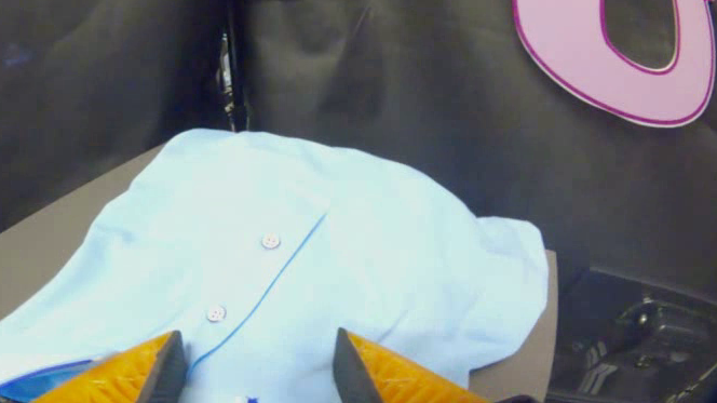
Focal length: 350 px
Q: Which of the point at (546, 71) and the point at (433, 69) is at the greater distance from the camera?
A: It's the point at (433, 69).
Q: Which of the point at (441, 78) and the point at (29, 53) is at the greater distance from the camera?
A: It's the point at (441, 78).
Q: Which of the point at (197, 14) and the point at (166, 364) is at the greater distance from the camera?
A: It's the point at (197, 14).
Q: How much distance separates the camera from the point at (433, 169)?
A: Looks like 486 millimetres.
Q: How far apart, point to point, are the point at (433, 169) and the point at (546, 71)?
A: Around 221 millimetres.
